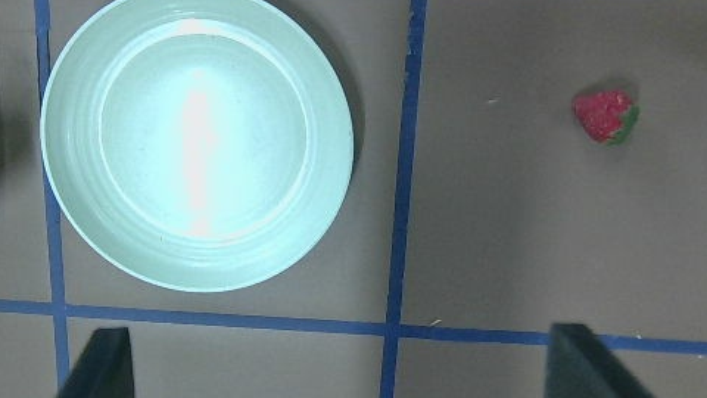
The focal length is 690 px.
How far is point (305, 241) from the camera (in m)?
0.45
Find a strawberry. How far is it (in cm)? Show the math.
Pixel: (606, 114)
Edges: (606, 90), (606, 143)
Span in pixels = 143 - 90 = 53 px
True span ~ 3.2 cm
Depth = focal length * true span / span in pixels = 690 * 3.2 / 53 = 41.7 cm
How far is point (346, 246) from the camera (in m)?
0.47
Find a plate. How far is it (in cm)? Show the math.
Pixel: (196, 121)
Edges: (41, 137), (352, 137)
Span in pixels = 352 - 41 = 311 px
True span ~ 19.6 cm
Depth = focal length * true span / span in pixels = 690 * 19.6 / 311 = 43.5 cm
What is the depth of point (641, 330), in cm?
46.6
